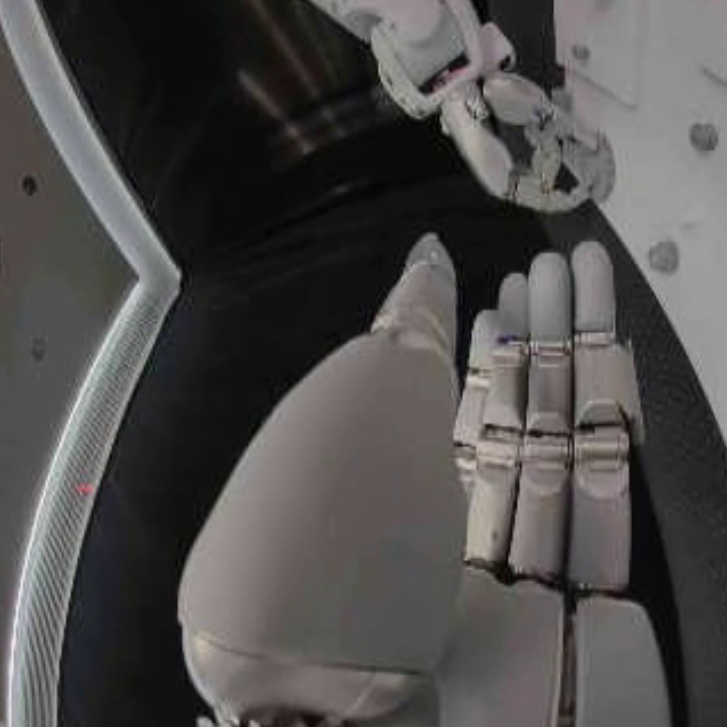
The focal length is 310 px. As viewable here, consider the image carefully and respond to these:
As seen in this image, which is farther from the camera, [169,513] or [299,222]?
[299,222]

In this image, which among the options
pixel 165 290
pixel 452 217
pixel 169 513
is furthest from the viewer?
pixel 165 290

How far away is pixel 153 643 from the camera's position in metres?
0.654

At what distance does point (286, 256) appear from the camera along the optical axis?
1.351 metres

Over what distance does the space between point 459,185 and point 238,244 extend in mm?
1123

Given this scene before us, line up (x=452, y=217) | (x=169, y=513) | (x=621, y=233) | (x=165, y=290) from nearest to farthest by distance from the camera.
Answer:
(x=621, y=233)
(x=169, y=513)
(x=452, y=217)
(x=165, y=290)

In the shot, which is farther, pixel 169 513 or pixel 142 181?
pixel 142 181

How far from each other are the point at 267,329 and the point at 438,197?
0.817m

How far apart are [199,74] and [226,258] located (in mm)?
762

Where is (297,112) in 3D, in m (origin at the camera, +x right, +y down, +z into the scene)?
(-0.289, -0.826, 1.120)

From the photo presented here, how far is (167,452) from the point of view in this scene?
98.8cm

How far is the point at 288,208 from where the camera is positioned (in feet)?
4.644

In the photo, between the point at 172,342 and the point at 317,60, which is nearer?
the point at 317,60

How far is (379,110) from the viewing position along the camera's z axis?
111.4cm

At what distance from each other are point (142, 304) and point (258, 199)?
72.0cm

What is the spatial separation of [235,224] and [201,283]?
1.020 feet

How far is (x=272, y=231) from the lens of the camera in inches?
58.89

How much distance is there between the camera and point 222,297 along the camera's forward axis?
136.3 cm

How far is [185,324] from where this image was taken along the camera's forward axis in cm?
136.2

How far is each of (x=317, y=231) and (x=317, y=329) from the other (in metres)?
0.516

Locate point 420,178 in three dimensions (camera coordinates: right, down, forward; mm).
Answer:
(246, -676, 1303)

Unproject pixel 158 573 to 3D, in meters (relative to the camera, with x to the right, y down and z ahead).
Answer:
(-0.652, 0.506, 0.764)

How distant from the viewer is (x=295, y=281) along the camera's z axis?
122.6cm
